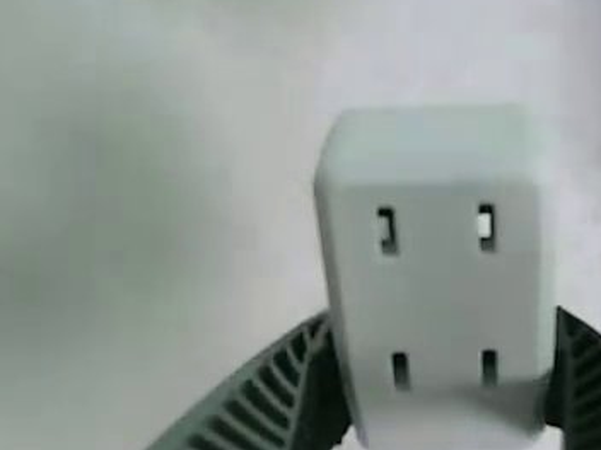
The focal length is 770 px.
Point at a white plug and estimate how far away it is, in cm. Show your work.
Position in the image: (432, 205)
Opposite edges: (330, 295), (551, 266)
Size in the image = sqrt((551 - 330)^2 + (295 - 266)^2) = 223 px
Actual size: about 3.0 cm
Distance = focal length * actual size / size in the image = 770 * 3.0 / 223 = 10.4 cm
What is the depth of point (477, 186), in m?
0.093
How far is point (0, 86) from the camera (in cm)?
19.1
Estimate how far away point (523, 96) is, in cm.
19.0
